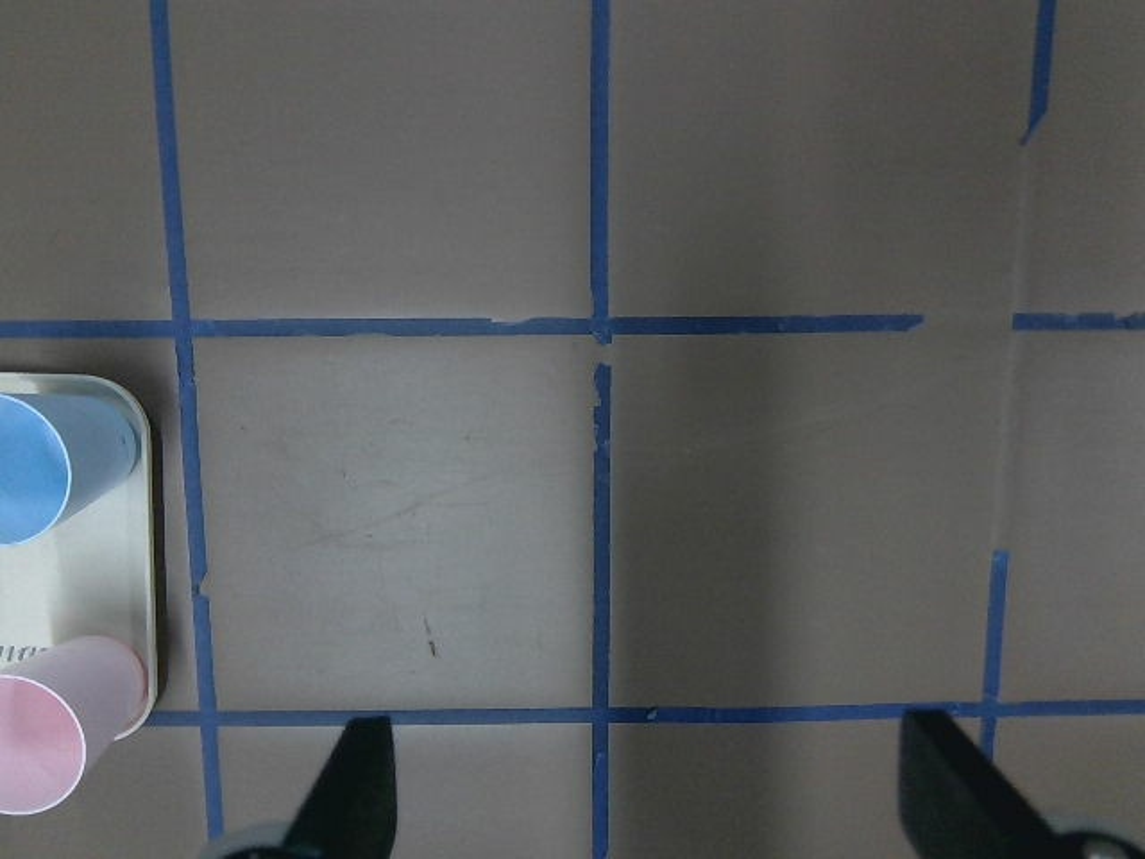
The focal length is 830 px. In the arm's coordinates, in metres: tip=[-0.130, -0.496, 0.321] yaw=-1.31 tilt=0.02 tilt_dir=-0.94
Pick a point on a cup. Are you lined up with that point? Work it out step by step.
Cup: pixel (68, 698)
Where the gripper would land: (593, 469)
Gap right in the image ≈ -0.273 m
Gap up in the image ≈ -0.101 m
Image right, in the arm's axes = (cos(yaw), sin(yaw)) = (cos(-1.31), sin(-1.31)) = (0.258, -0.966)
Image up, in the arm's axes = (-sin(yaw), cos(yaw)) = (0.966, 0.258)
Move = gap right × image right + gap up × image up = -0.273 × (0.258, -0.966) + (-0.101) × (0.966, 0.258) = (-0.168, 0.238) m
New position = tip + move = (-0.130, -0.496) + (-0.168, 0.238) = (-0.298, -0.258) m
Distance to move = √((-0.168)² + 0.238²) = 0.291 m
Lined up (within 0.02 m)? 0.291 ≥ 0.02, so no
